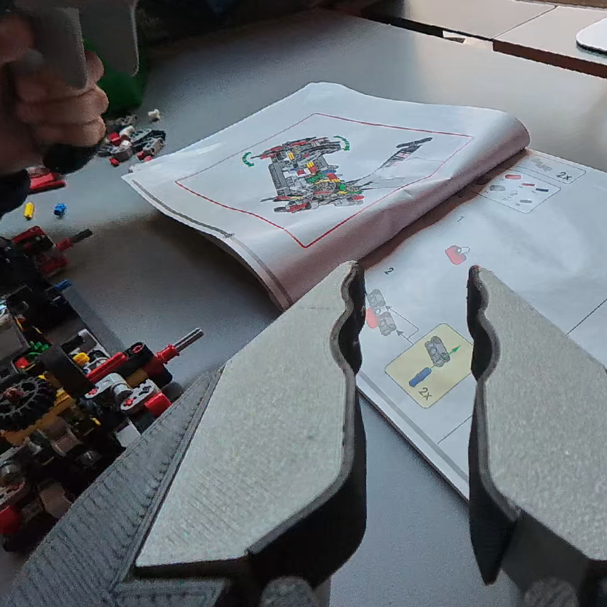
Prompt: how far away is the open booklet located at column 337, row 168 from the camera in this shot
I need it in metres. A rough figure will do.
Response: 0.34 m

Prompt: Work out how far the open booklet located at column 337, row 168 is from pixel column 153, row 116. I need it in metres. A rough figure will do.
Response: 0.29 m

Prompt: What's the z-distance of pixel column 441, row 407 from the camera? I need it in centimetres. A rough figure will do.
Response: 20 cm

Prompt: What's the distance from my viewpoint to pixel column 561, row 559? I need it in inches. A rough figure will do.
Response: 2 in

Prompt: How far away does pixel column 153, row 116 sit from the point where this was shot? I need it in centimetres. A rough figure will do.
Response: 56 cm

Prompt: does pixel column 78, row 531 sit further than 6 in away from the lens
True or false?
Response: false

